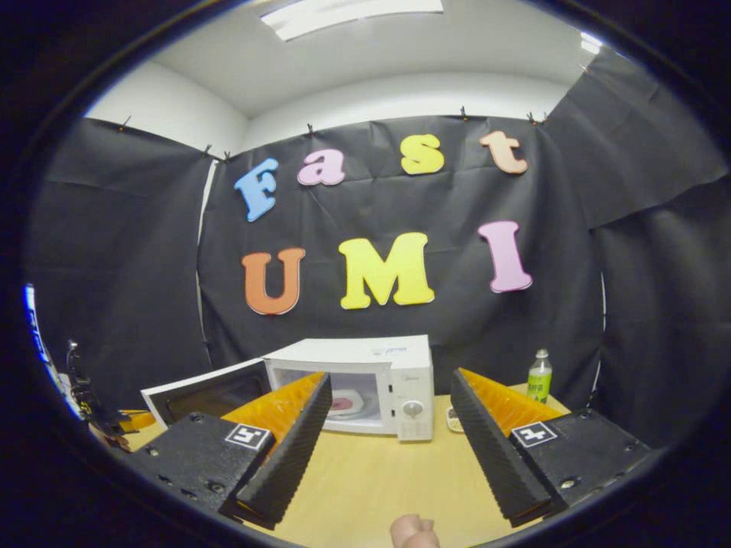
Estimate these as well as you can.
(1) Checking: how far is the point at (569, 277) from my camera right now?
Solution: 69.5 cm.
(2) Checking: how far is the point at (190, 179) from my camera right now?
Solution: 93.8 cm.
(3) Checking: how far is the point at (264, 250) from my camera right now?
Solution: 96.7 cm.
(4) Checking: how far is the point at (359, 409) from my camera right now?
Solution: 58.1 cm.
